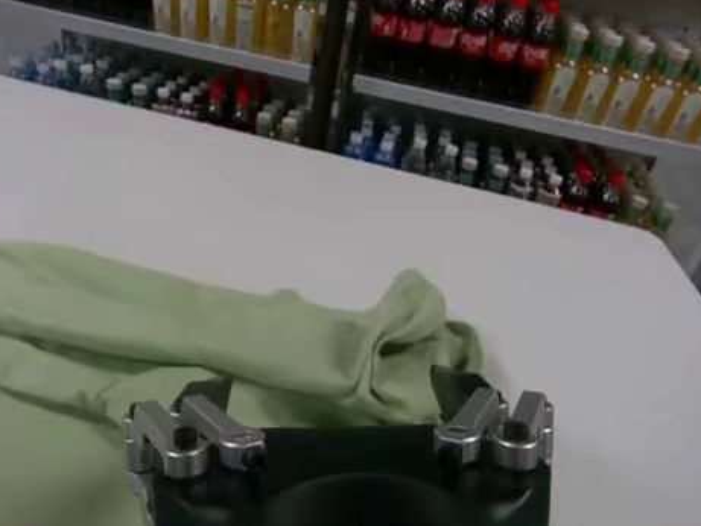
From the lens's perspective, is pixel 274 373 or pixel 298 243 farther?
pixel 298 243

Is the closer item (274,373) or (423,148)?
(274,373)

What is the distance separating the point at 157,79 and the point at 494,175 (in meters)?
0.97

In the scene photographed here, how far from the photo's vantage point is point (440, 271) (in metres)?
0.44

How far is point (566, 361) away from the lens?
0.38 m

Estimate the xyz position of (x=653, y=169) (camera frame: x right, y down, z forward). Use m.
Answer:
(0.895, -0.276, 1.544)

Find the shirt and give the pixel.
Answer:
(393, 330)

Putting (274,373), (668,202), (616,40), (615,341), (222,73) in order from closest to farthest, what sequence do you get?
(274,373), (615,341), (616,40), (668,202), (222,73)

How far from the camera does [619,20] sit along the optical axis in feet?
4.50

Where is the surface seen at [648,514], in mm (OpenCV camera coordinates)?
(162, 137, 280)

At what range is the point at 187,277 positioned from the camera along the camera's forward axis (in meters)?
0.37

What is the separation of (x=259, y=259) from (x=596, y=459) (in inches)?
10.63

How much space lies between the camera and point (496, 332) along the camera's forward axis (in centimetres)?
38.6

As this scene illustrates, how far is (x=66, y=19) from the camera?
1250 millimetres

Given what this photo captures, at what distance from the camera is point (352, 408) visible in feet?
0.93

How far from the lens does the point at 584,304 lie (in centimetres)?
44.2

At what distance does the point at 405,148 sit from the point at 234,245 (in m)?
1.02

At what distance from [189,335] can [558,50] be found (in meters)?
1.17
